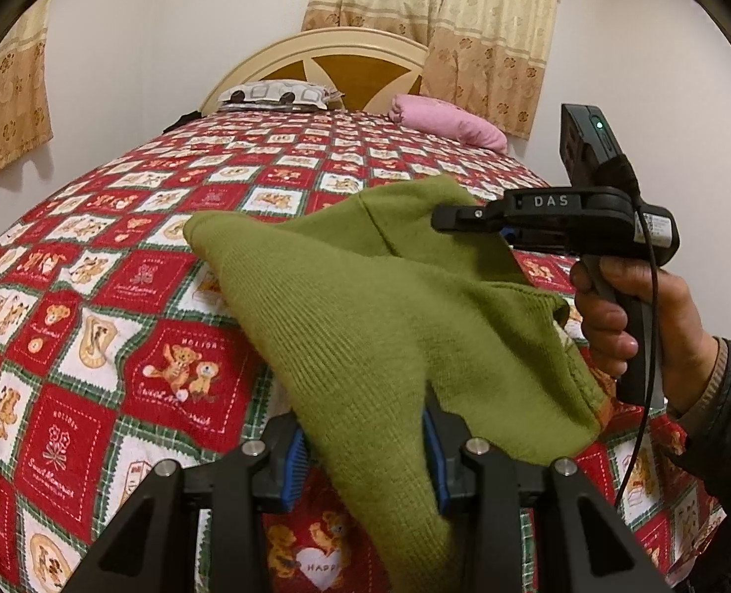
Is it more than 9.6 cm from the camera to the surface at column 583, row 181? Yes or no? Yes
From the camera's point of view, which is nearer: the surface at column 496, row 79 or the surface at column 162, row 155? The surface at column 162, row 155, by the look of it.
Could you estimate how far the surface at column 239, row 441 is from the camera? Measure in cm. Estimated at 14.6 cm.
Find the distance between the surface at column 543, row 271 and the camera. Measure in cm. 35.9 cm, roughly.
